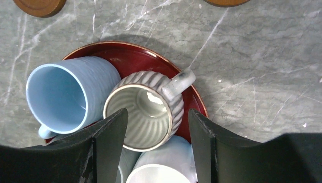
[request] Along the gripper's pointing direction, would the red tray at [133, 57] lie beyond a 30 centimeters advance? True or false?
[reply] False
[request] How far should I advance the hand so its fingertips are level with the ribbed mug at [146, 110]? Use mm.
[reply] 64
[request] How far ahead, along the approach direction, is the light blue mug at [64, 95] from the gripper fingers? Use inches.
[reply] 2.7
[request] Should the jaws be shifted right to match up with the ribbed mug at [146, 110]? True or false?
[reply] False
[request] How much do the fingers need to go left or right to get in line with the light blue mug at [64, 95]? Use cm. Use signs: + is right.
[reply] -14.2
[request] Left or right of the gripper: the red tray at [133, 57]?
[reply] left
